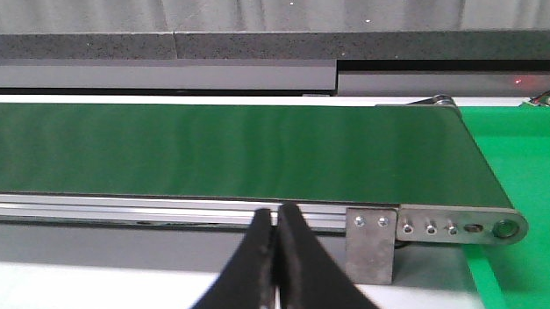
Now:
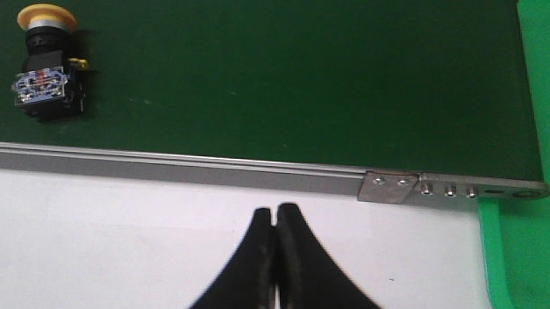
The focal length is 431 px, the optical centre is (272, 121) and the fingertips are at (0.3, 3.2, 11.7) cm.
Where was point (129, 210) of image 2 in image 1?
[95, 293]
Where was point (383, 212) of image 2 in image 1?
[374, 292]
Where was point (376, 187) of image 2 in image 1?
[360, 241]
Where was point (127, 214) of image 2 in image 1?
[92, 297]
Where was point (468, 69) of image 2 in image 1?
[427, 146]
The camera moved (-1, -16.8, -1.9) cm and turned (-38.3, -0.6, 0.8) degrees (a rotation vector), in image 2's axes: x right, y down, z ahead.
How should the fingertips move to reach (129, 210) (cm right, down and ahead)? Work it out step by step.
In image 1: (95, 293)
Lens distortion: small
With the camera's turn undone = (95, 293) rotated by (38.3, 0.6, -0.8) degrees = (106, -5)
Parallax in y = -5 - 210 = -215 px
Pixels from centre = -5 - 121 = -126 px
Depth = (focal length * move down - pixels from centre * move ahead) / parallax = (431 * (-16.8) - (-126) * (-1.9)) / (-215) = (-7240.8 - 239.4) / (-215) = -7480.2 / (-215) = 34.8 cm
Right of the camera = (x - centre x) * depth / focal length = (129 - 272) * 34.8 / 431 = -11.5 cm
Down from the camera = (y - centre y) * depth / focal length = (210 - 121) * 34.8 / 431 = 7.2 cm
Offset = (right, down, depth) - fingertips = (-11.5, 7.2, 34.8) - (0.3, 3.2, 11.7) = (-11.8, 4.0, 23.1) cm
Would the fingertips close on that exact spot? no
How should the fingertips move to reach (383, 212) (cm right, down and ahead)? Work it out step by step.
In image 1: (374, 292)
Lens distortion: small
With the camera's turn undone = (374, 292) rotated by (38.3, 0.6, -0.8) degrees = (376, -9)
Parallax in y = -9 - 212 = -221 px
Pixels from centre = -9 - 121 = -130 px
Depth = (focal length * move down - pixels from centre * move ahead) / parallax = (431 * (-16.8) - (-130) * (-1.9)) / (-221) = (-7240.8 - 247) / (-221) = -7487.8 / (-221) = 33.9 cm
Right of the camera = (x - centre x) * depth / focal length = (383 - 272) * 33.9 / 431 = 8.7 cm
Down from the camera = (y - centre y) * depth / focal length = (212 - 121) * 33.9 / 431 = 7.2 cm
Offset = (right, down, depth) - fingertips = (8.7, 7.2, 33.9) - (0.3, 3.2, 11.7) = (8.4, 4.0, 22.2) cm
Would the fingertips close on that exact spot? no
